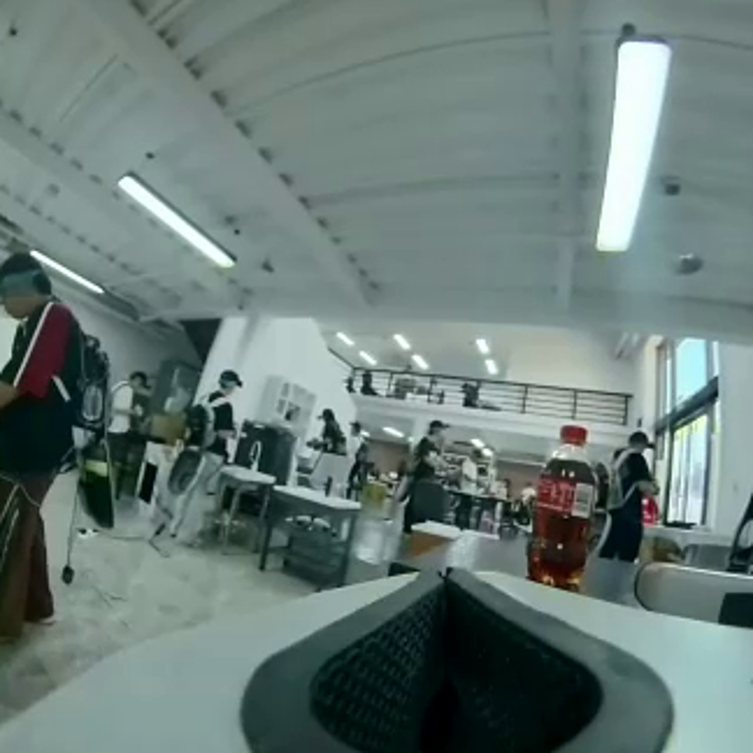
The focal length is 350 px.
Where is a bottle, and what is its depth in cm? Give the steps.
Position in the image: (561, 510)
Opposite edges: (536, 503), (594, 511)
Span in the image = √((594 - 536)² + (511 - 503)²) = 59 px
True span ≈ 5.9 cm
Distance from the camera = focal length × true span / span in the image = 350 × 5.9 / 59 = 35.0 cm
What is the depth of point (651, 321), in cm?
257.6
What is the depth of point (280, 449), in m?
3.46
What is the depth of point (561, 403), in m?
5.17
